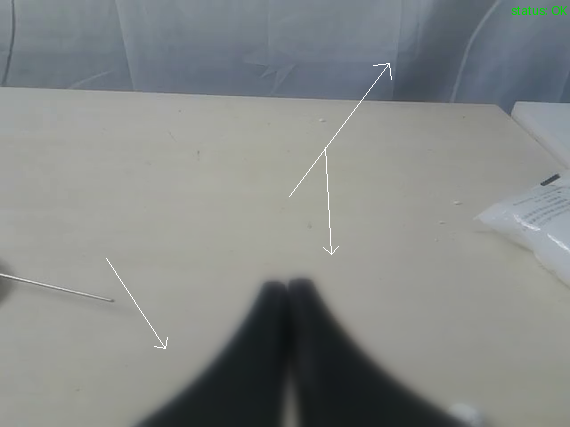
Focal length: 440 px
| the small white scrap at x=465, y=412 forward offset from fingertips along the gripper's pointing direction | 0.102 meters |
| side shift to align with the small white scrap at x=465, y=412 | 0.109 meters to the right |
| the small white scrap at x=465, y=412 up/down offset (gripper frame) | 0.142 meters down |
